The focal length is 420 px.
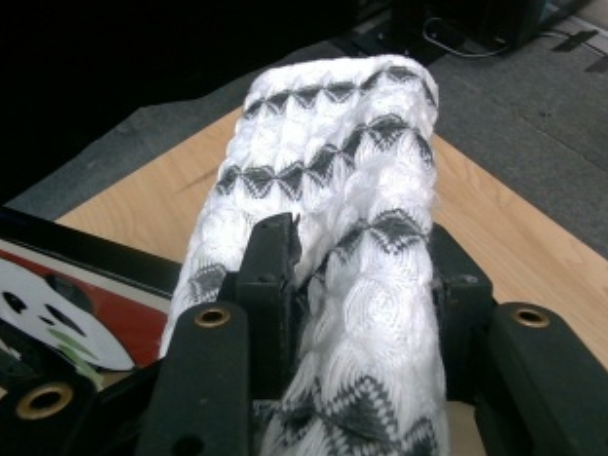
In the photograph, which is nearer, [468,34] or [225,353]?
[225,353]

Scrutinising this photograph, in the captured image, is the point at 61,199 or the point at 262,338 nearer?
the point at 262,338

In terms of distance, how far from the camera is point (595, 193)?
44.75 inches

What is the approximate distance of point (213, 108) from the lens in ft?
4.664

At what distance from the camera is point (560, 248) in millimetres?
409

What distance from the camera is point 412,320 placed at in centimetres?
7.2

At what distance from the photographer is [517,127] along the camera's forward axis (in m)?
1.291

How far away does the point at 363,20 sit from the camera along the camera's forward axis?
163.7cm

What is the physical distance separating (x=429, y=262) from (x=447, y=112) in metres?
1.416

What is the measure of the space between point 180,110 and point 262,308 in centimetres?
148.6

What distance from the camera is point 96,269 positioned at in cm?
14.2

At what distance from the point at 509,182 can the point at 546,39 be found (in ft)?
2.107

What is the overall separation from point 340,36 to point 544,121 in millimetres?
811

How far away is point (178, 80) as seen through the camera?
1363 millimetres

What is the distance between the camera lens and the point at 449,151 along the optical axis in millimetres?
491

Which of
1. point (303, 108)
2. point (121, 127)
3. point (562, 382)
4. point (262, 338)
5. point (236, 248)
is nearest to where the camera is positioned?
point (562, 382)

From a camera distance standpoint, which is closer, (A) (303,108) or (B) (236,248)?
(B) (236,248)

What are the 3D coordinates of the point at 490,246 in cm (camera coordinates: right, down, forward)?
(18.8, 1.9, 42.2)

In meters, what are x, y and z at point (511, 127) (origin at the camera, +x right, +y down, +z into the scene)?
(0.643, -0.311, 1.295)

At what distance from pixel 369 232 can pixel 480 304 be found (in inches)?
0.95

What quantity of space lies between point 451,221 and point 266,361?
1.321ft

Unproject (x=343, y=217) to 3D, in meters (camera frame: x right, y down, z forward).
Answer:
(0.009, -0.002, 0.090)

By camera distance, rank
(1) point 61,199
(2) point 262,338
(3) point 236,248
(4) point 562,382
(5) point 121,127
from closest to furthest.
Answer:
(4) point 562,382
(2) point 262,338
(3) point 236,248
(1) point 61,199
(5) point 121,127
